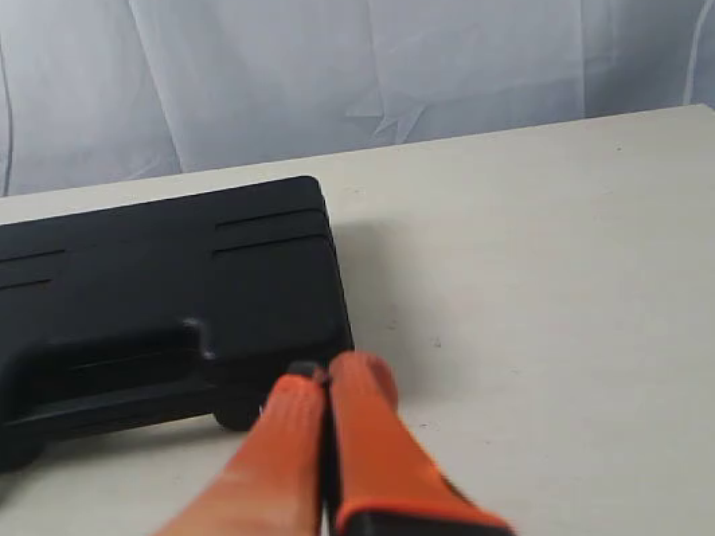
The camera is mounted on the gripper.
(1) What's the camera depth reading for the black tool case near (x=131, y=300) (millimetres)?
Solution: 401mm
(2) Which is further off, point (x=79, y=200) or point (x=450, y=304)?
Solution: point (x=79, y=200)
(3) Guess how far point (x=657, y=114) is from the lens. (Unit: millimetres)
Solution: 618mm
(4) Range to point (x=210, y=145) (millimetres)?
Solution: 714mm
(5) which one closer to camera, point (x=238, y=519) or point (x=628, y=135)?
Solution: point (x=238, y=519)
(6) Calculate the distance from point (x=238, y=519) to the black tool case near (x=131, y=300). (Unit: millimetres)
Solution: 354mm
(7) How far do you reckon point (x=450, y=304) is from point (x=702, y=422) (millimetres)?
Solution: 155mm
